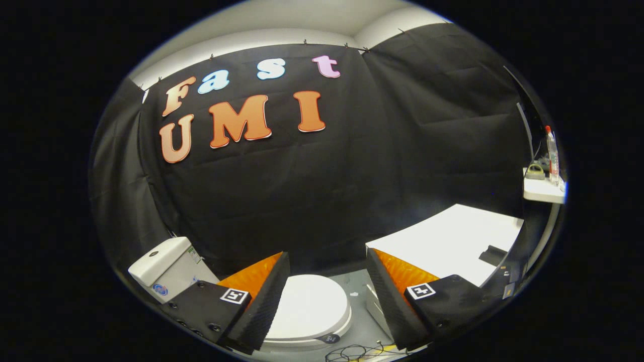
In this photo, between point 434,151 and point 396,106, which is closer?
point 434,151

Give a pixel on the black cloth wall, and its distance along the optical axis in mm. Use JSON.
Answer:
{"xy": [352, 176], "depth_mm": 1108}

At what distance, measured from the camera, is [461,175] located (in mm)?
734

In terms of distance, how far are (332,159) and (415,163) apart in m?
0.58

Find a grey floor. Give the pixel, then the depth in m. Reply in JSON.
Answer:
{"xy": [357, 291], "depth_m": 0.863}

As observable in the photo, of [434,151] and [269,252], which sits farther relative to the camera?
[269,252]

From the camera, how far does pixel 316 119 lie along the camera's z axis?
1.00 meters

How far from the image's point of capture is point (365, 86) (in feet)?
3.48

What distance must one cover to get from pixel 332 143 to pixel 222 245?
3.747 feet

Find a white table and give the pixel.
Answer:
(443,241)

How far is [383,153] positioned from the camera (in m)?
1.14

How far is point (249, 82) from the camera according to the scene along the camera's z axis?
0.82 m

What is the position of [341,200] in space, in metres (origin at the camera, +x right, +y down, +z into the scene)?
(0.103, 0.102, 1.108)

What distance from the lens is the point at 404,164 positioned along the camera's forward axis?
3.607 ft

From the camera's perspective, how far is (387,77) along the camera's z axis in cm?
96.0

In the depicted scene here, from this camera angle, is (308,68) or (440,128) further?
(308,68)

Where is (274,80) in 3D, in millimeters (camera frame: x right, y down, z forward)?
(-366, -865, 875)

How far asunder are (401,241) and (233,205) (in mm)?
943

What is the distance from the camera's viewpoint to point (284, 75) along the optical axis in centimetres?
89.0

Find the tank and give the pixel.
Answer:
(161, 269)

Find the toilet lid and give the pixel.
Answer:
(312, 306)

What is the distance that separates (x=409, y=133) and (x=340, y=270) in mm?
1303
